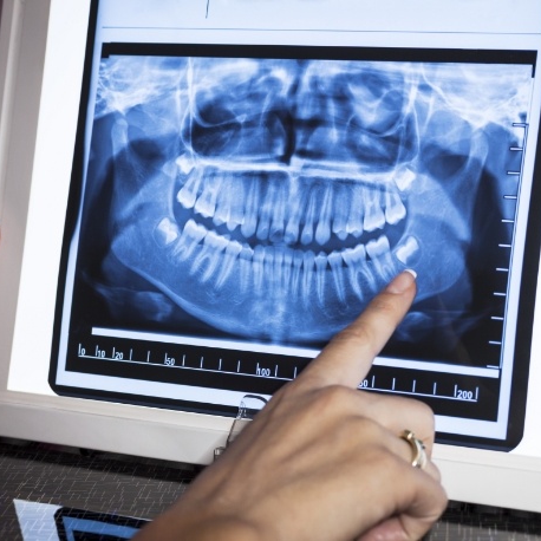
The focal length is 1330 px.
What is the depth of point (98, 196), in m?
0.728
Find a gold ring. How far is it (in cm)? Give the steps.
Position in the image: (415, 449)
Opposite edges: (406, 430), (423, 467)
Span in the image = √((423 - 406)² + (467 - 430)²) = 41 px
Real span ≈ 1.7 cm
Distance from the camera = focal length × real span / span in the image = 1330 × 1.7 / 41 = 55.1 cm
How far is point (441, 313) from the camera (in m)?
0.665
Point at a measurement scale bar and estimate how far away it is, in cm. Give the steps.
Position in the image: (273, 377)
Opposite edges: (78, 356), (475, 398)
Span in the image = √((475 - 78)² + (398 - 356)²) = 399 px
Real span ≈ 20.6 cm
Distance from the camera = focal length × real span / span in the image = 1330 × 20.6 / 399 = 68.7 cm
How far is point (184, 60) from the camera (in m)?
0.719
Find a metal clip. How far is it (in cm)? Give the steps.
Position in the image: (242, 419)
Opposite edges: (214, 460), (259, 396)
Span in the image = √((259 - 214)² + (460 - 396)²) = 78 px
Real span ≈ 4.0 cm
Distance from the camera = focal length × real span / span in the image = 1330 × 4.0 / 78 = 68.2 cm
